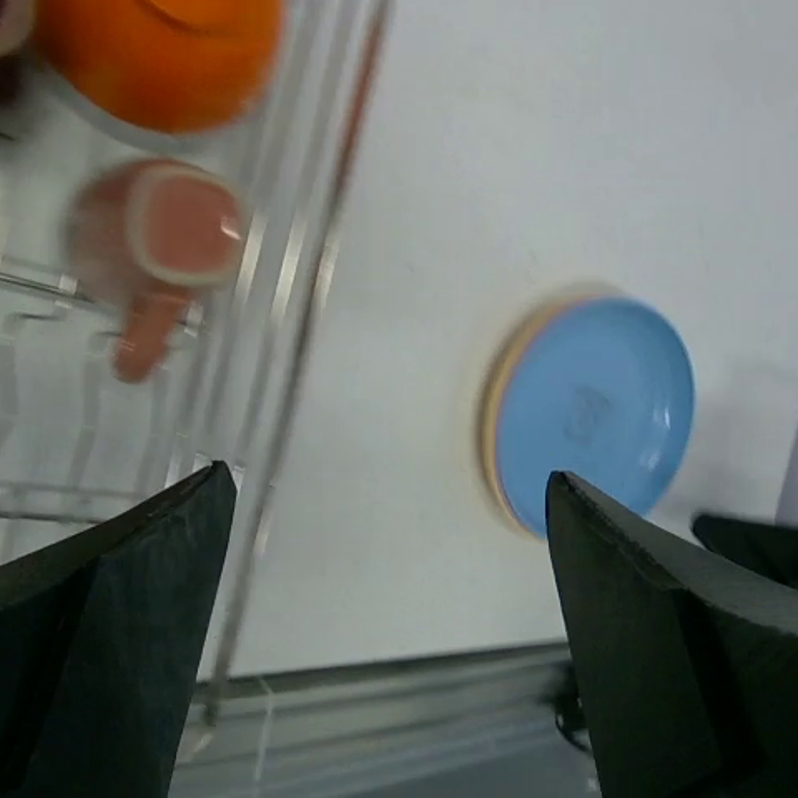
Would a small leftward step of the gripper, as seen by the wrist camera, shrink its side-to-side gap to the pinkish mug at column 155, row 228?
Yes.

If the photo were mistakenly rotated 180 degrees and then flipped top-to-bottom, which side of centre would the blue plate at column 599, row 398 be on, left or right?
Left.

If you read the photo like a line of English text, does the orange-outside bowl at column 170, row 65 come before or after the middle?
Before.

